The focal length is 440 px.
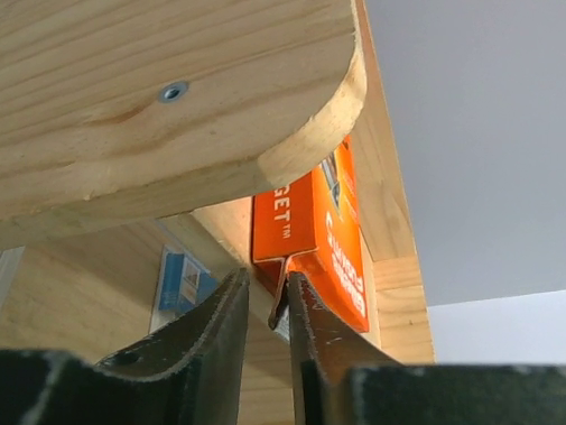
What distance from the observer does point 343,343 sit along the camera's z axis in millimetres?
83

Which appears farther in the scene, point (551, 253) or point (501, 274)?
point (501, 274)

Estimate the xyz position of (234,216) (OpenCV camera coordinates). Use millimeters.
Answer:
(-17, 2, 152)

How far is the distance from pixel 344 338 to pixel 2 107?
0.557ft

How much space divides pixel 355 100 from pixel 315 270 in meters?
0.065

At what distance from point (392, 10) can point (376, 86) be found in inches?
5.47

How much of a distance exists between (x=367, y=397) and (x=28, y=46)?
231 millimetres

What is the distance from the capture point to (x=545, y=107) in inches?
19.44

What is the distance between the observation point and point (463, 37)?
42.8 centimetres

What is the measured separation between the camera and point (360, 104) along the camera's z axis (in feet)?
0.406

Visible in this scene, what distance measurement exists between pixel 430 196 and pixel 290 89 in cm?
56.5

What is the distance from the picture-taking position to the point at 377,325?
0.458 meters

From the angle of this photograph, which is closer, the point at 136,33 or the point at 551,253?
the point at 136,33

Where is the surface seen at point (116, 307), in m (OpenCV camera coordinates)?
(-0.153, 0.087, 0.399)

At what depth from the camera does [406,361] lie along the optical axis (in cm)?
43.8

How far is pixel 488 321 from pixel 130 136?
95.1 cm

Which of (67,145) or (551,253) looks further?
(551,253)

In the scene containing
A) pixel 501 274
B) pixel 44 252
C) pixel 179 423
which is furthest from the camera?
pixel 501 274

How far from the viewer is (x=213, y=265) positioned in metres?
0.148

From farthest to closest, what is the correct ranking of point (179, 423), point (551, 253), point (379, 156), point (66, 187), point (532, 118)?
point (551, 253) → point (532, 118) → point (379, 156) → point (66, 187) → point (179, 423)

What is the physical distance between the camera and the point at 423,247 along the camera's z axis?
2.505 ft

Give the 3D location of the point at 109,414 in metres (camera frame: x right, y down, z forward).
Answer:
(-0.016, 0.018, 0.039)

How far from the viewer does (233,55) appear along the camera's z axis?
0.457 feet
